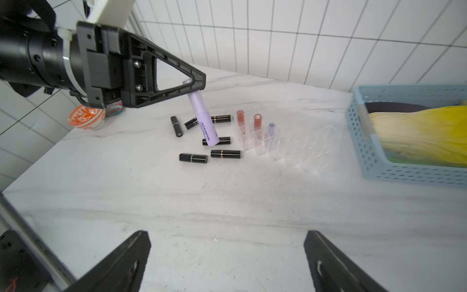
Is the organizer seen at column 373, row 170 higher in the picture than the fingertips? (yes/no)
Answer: Yes.
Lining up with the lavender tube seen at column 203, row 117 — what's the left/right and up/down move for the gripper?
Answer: About 3.3 cm to the left and 2.1 cm up.
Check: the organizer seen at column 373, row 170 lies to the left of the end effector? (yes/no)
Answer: No.
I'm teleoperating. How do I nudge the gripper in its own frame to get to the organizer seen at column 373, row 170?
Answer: In the gripper's own frame, the offset from the fingertips to the organizer seen at column 373, row 170 is 29.8 cm to the right, 10.3 cm down and 21.6 cm forward.
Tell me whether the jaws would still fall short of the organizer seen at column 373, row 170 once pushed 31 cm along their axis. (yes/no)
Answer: No.
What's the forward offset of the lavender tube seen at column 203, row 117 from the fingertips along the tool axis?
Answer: Looks like 15.2 cm.
